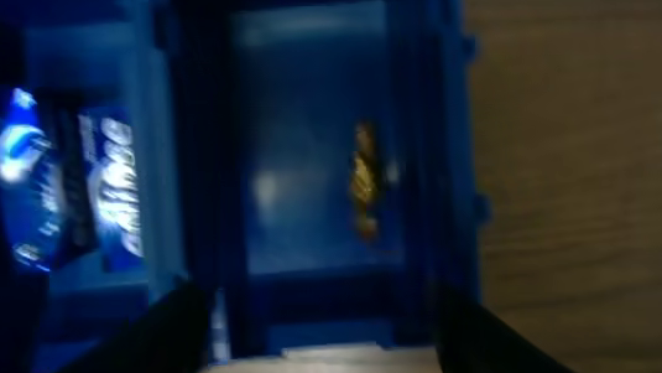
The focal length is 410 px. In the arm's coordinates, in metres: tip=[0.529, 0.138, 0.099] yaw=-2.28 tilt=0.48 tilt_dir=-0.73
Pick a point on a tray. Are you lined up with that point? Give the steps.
Tray: pixel (433, 119)
Spot straight below the gripper: (324, 218)
Gap right in the image ≈ 0.037 m
Gap up in the image ≈ 0.045 m
Image right, in the arm's axes = (cos(yaw), sin(yaw)) = (cos(-2.28), sin(-2.28)) = (-0.651, -0.759)
Image up, in the arm's axes = (-sin(yaw), cos(yaw)) = (0.759, -0.651)
Move = gap right × image right + gap up × image up = 0.037 × (-0.651, -0.759) + 0.045 × (0.759, -0.651) = (0.010, -0.057) m
New position = tip + move = (0.529, 0.138) + (0.010, -0.057) = (0.539, 0.081) m
Length of the move = √(0.010² + (-0.057)²) = 0.058 m
Lined up (within 0.02 m)? 0.058 ≥ 0.02, so no
